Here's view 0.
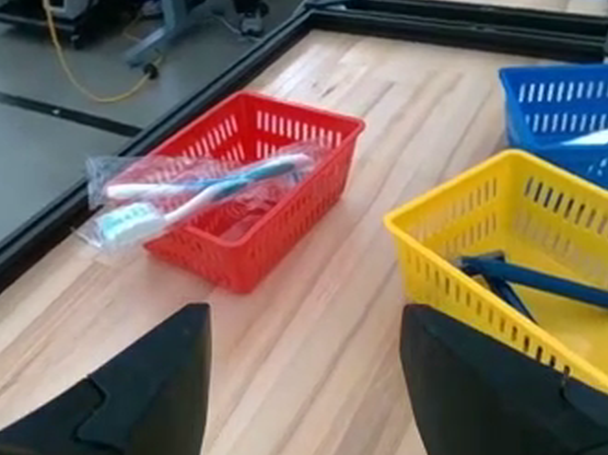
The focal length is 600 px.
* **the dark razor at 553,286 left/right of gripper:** right
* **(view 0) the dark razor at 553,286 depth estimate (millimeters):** 327
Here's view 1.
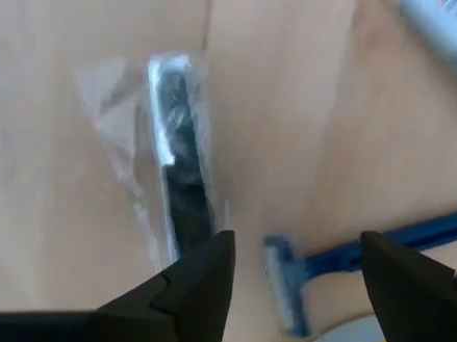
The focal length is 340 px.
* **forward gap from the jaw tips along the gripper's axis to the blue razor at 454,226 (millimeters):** 33
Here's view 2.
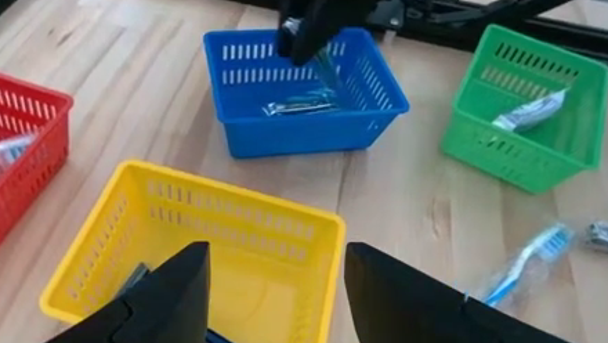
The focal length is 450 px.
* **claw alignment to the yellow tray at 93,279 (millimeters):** 104 to the left and 96 down
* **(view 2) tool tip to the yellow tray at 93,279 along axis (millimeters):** 149
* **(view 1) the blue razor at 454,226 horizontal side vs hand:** right
